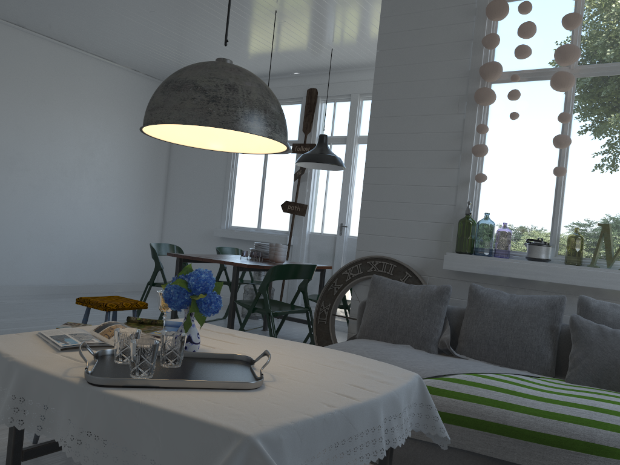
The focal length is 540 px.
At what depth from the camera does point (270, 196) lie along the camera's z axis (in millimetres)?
8392

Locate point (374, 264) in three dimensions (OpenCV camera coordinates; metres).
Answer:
(0.55, 0.19, 4.61)

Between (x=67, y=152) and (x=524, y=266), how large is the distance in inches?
267

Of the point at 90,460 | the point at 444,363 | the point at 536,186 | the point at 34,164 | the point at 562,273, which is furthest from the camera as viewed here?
the point at 34,164

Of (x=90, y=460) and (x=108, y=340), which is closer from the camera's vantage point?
(x=90, y=460)

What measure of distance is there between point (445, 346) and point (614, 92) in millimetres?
2154

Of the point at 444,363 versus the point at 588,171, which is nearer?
the point at 444,363

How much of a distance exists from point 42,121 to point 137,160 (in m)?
1.70

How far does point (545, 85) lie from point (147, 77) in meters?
6.93

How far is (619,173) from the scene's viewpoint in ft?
12.3

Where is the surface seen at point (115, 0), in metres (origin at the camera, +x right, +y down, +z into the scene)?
(-2.20, -2.73, 6.06)

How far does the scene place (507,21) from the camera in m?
4.22

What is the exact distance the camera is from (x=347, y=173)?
7565 mm

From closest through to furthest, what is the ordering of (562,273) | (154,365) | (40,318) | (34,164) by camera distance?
1. (154,365)
2. (562,273)
3. (40,318)
4. (34,164)

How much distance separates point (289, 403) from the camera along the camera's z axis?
168 centimetres

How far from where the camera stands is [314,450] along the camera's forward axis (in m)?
1.60

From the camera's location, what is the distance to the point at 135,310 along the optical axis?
446cm

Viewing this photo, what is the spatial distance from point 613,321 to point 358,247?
83.8 inches

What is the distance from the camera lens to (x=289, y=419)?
1.54m

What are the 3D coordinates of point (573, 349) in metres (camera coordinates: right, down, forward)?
(1.58, 0.64, 3.22)

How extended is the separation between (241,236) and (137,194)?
6.97 feet

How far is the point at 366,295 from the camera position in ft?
15.5

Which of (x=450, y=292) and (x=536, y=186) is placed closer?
(x=450, y=292)
